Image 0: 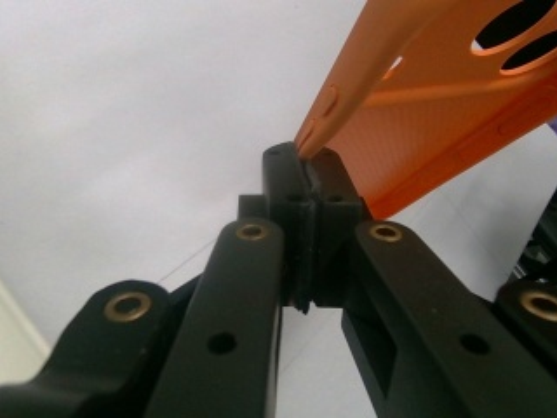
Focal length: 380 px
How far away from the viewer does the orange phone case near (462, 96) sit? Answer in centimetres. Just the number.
13.4
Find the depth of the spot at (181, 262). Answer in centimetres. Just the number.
23.3
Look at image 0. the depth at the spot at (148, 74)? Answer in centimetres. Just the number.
26.7
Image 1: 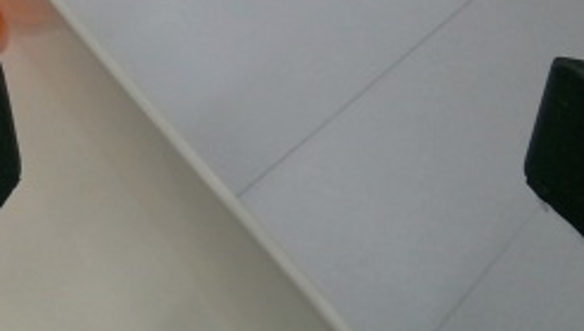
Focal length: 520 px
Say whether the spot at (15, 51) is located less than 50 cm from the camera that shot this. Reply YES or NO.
YES
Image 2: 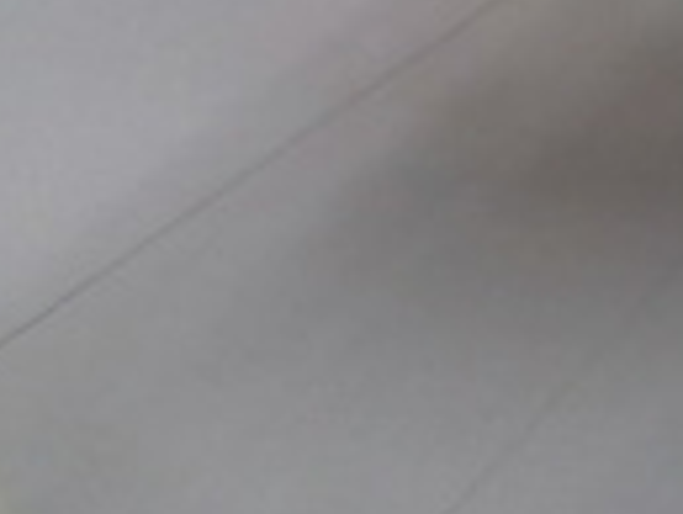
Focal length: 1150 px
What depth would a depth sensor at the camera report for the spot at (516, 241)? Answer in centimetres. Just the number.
29.9
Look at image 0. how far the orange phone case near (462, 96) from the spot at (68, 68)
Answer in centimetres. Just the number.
23.5
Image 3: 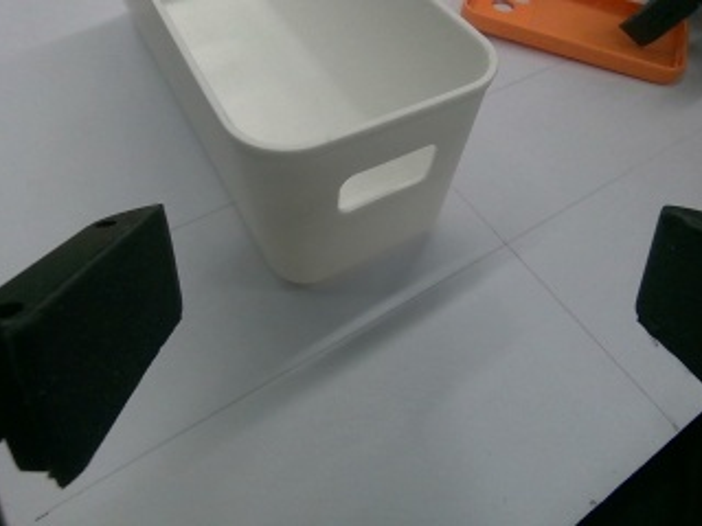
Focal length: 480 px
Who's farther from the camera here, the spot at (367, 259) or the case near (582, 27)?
case near (582, 27)
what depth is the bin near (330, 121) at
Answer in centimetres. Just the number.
27.5
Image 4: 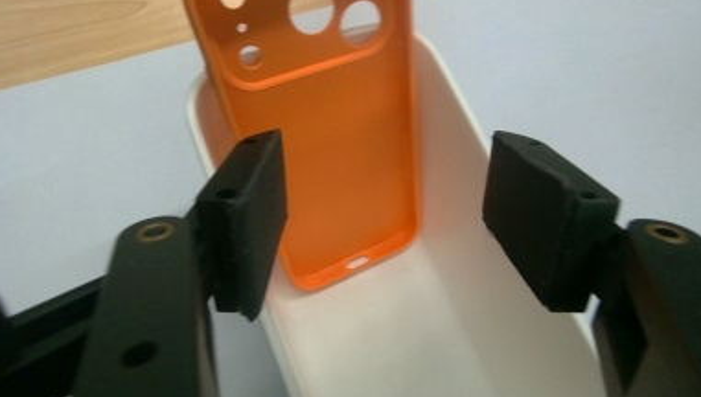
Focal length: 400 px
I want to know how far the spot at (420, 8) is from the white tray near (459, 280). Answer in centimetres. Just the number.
19.8
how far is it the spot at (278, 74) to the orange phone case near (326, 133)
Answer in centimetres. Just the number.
3.1
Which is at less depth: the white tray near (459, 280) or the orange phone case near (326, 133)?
orange phone case
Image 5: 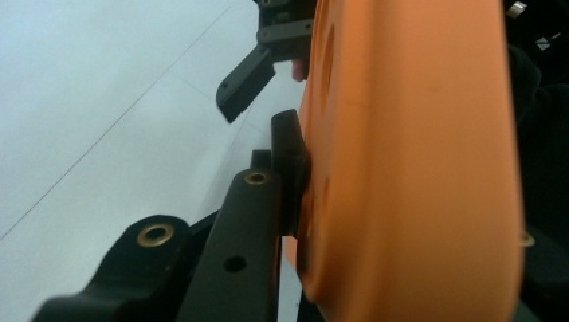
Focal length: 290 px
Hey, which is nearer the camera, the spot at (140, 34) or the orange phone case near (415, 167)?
orange phone case near (415, 167)
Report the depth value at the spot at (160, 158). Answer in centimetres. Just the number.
23.8
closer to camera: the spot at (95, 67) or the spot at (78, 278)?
spot at (78, 278)
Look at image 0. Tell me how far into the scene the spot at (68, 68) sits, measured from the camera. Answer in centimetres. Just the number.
24.2
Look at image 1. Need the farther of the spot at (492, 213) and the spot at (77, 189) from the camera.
spot at (492, 213)
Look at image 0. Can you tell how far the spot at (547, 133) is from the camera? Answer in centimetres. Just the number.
48.3
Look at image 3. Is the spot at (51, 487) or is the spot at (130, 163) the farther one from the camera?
spot at (130, 163)
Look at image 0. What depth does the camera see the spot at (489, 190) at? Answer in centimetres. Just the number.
39.4
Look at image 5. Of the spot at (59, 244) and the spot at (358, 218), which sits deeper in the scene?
spot at (59, 244)
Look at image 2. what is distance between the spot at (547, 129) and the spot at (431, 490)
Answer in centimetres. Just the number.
11.8
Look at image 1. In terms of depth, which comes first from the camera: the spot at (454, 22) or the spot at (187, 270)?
spot at (187, 270)
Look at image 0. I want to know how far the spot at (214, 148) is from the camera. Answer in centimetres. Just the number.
27.0
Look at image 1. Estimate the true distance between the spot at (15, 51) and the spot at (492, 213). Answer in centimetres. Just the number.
22.8
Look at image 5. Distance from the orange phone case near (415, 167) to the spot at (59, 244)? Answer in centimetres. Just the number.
20.7
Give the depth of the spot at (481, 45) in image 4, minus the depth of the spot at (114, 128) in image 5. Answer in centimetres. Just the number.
5.5
